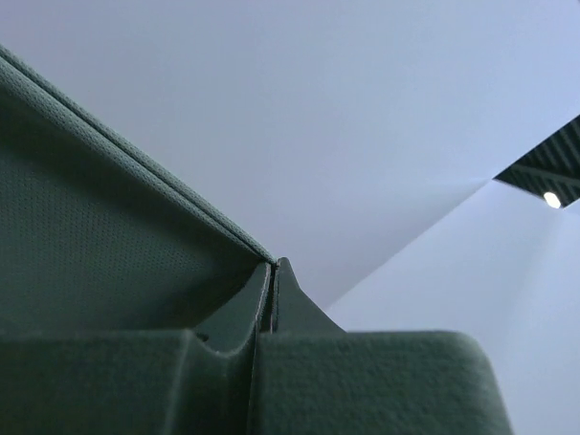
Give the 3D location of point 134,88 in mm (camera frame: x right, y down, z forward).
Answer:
(-248, -206, 593)

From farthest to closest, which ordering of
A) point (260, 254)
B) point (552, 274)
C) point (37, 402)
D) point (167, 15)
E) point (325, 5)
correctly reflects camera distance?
point (325, 5) → point (167, 15) → point (552, 274) → point (260, 254) → point (37, 402)

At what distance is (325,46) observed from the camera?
0.628 m

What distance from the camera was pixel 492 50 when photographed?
2.177 feet

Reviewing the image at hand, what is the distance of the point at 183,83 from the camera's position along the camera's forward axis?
1.985 feet

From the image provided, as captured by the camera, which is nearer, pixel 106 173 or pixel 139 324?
pixel 106 173

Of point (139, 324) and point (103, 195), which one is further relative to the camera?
point (139, 324)

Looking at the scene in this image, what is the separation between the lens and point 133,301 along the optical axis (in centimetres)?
15.6

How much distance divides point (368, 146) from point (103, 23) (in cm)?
47.3

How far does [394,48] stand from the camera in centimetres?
64.7

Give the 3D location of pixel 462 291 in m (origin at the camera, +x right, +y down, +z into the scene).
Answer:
(0.280, 0.119, 0.606)

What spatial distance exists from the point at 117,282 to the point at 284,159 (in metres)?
0.552

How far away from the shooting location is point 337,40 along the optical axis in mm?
630

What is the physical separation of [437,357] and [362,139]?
2.252 feet

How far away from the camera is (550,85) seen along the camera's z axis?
0.694 metres

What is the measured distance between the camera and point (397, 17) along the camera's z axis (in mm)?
632

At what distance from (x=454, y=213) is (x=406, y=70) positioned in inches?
11.64

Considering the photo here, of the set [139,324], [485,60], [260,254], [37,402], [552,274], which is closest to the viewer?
[37,402]

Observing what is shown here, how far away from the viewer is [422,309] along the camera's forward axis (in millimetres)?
638

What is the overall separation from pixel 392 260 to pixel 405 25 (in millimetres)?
443

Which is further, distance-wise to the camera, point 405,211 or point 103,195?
point 405,211

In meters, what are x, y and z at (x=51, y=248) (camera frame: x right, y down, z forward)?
(-0.089, 0.011, 0.138)

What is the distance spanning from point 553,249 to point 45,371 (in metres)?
0.659
